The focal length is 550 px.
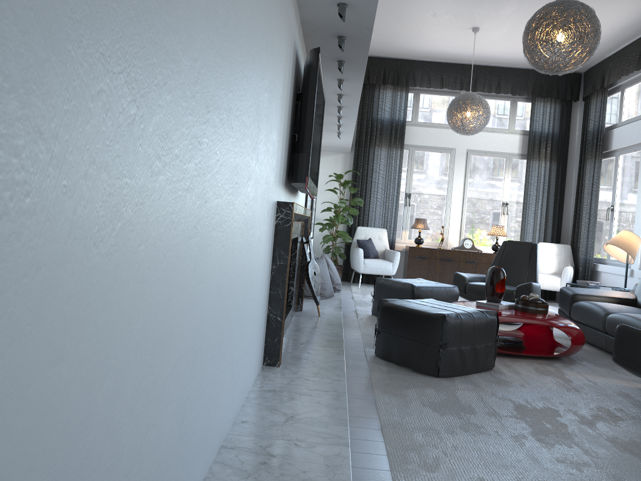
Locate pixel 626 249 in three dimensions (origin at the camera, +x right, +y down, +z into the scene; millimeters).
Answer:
(2987, 305, 5406)

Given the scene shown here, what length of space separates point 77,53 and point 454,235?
25.8 feet

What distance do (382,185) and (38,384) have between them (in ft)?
24.9

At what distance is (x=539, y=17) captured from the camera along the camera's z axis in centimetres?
377

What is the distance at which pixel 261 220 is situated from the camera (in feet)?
6.92

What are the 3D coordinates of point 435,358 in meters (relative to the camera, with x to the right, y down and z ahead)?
(0.66, 0.81, 3.19)

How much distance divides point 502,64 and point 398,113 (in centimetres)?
162

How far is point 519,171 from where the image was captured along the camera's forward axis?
8130 mm

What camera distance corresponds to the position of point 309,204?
5153 millimetres

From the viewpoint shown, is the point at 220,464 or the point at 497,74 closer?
the point at 220,464

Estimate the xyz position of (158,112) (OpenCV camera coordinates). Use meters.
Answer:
(-0.25, -0.16, 0.84)

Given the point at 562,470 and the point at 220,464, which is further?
the point at 562,470

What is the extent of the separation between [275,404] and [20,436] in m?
1.59

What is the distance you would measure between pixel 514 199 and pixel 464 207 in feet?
2.44

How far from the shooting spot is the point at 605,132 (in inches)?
289

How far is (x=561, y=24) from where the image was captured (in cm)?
368

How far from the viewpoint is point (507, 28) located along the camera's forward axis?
258 inches

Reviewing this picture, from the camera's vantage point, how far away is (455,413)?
2593 millimetres

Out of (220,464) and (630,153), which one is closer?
(220,464)

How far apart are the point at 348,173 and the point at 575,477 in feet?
21.0

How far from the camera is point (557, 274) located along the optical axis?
25.3ft

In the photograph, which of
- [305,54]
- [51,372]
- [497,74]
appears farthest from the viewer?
[497,74]

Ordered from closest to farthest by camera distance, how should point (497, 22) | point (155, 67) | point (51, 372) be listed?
point (51, 372) → point (155, 67) → point (497, 22)
